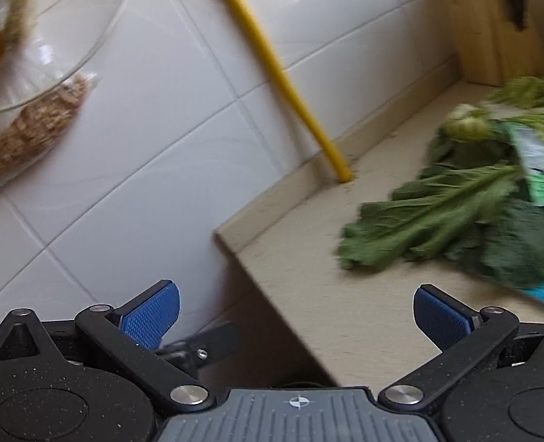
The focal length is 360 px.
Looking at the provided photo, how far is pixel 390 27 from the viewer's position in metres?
0.492

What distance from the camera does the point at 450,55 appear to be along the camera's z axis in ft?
1.781

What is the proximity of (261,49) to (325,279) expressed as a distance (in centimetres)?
29.9

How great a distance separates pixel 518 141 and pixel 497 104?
0.132 m

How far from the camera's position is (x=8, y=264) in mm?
395

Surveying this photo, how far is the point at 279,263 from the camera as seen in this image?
0.424 metres

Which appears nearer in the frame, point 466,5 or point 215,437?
point 215,437

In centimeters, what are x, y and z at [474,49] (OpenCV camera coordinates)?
(31.2, -26.9, 45.8)

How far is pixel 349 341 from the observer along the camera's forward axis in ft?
0.927

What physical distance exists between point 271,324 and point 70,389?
1.745ft

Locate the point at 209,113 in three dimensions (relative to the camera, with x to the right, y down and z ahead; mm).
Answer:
(-82, -138, 452)

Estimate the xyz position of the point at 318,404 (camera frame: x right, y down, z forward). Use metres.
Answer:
(0.008, 0.035, 0.062)

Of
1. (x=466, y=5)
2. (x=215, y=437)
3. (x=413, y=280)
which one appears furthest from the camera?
(x=466, y=5)

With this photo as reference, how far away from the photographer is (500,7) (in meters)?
0.350

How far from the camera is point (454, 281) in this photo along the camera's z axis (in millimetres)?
271

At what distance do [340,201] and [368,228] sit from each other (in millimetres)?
87

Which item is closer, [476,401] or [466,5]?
[476,401]

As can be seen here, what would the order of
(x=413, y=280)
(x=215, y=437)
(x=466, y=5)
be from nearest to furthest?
(x=215, y=437) < (x=413, y=280) < (x=466, y=5)

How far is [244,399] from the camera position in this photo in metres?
0.065

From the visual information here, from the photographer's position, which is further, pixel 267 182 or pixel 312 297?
pixel 267 182

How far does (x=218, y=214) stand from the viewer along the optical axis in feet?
1.635

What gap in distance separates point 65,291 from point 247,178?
0.995ft

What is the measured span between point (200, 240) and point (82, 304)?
196mm
